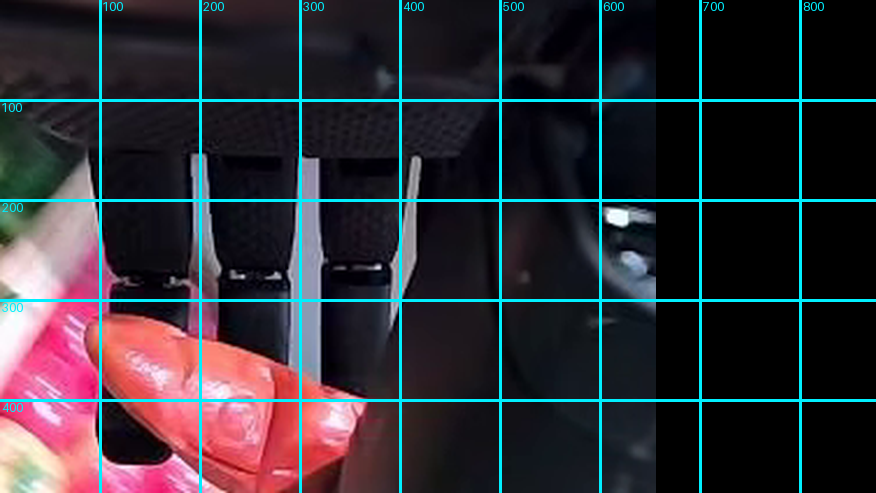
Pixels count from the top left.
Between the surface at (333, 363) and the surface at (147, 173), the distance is 6.1 cm.
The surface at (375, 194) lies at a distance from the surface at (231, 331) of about 4.3 cm.
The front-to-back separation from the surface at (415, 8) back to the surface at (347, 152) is 4.5 cm.
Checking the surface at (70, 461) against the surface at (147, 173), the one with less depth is the surface at (147, 173).
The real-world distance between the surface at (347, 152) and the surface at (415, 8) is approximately 4.5 cm.
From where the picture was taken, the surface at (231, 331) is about 15.2 cm away.
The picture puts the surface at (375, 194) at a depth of 14.7 cm.
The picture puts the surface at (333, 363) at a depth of 16.0 cm.
